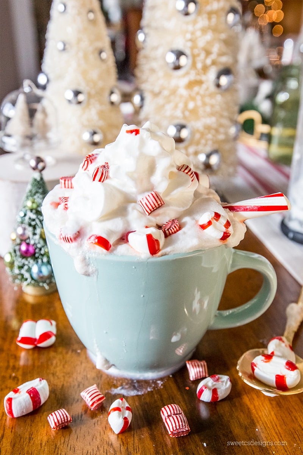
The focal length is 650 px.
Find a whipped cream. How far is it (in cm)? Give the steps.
Pixel: (138, 202)
Edge pixels: (43, 202), (243, 223)
Span in pixels = sqrt((243 - 43)**2 + (223 - 202)**2) = 201 px
True span ~ 11.2 cm
Distance = focal length * true span / span in pixels = 650 * 11.2 / 201 = 36.2 cm
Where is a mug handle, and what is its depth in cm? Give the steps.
Pixel: (255, 302)
Edge pixels: (234, 327), (263, 256)
Span in pixels = sqrt((263 - 234)**2 + (327 - 256)**2) = 77 px
True span ~ 4.7 cm
Distance = focal length * true span / span in pixels = 650 * 4.7 / 77 = 39.7 cm
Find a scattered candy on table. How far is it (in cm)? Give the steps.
Pixel: (26, 397)
Edge pixels: (5, 411), (47, 384)
Span in pixels = sqrt((47 - 5)**2 + (411 - 384)**2) = 50 px
True span ~ 2.8 cm
Distance = focal length * true span / span in pixels = 650 * 2.8 / 50 = 36.4 cm
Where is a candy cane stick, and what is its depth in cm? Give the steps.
Pixel: (259, 206)
Edge pixels: (223, 207), (289, 201)
Span in pixels = sqrt((289 - 223)**2 + (207 - 201)**2) = 66 px
True span ~ 3.8 cm
Distance = focal length * true span / span in pixels = 650 * 3.8 / 66 = 37.4 cm
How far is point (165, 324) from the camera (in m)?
0.364
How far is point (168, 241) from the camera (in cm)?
34.7
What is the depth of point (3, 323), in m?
0.443
